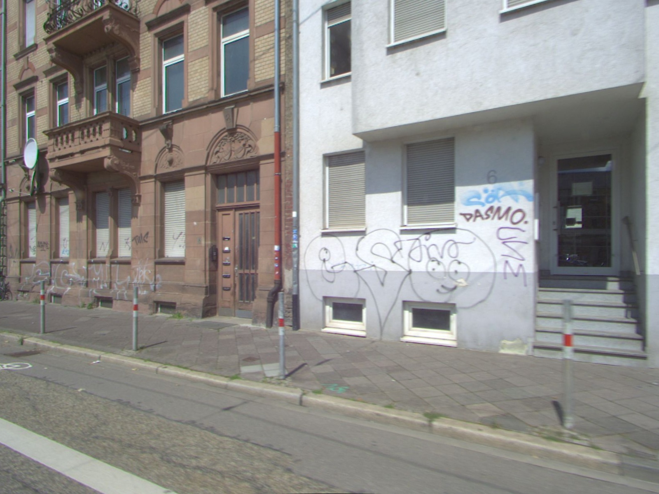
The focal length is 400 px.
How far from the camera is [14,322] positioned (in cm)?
931

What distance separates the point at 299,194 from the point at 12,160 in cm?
1264

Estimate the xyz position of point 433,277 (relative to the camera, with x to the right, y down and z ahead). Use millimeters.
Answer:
(1718, 487, 6708)

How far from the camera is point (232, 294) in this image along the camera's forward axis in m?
9.48

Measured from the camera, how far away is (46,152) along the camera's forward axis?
1341cm

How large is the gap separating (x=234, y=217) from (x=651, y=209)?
765 centimetres

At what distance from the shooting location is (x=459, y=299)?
21.2ft

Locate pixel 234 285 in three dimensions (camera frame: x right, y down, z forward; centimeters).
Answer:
(-222, 87, 945)

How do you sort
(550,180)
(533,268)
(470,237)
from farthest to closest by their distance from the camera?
1. (550,180)
2. (470,237)
3. (533,268)

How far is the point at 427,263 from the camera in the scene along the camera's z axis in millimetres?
6797

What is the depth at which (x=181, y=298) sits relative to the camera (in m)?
9.75

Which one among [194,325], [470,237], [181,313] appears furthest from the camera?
[181,313]

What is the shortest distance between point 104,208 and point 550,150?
1182 centimetres

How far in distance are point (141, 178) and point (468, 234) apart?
28.0 feet

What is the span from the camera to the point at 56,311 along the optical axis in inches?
440

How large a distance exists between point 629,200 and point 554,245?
133 cm

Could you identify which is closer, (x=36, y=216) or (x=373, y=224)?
(x=373, y=224)

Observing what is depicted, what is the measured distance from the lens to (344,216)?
776cm

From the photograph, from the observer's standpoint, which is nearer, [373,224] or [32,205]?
[373,224]

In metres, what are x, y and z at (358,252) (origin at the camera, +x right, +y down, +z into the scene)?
(0.54, 0.10, 7.43)

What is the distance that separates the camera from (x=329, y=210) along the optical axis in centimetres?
791

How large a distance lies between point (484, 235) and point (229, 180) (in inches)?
238

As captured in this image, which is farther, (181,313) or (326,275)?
(181,313)
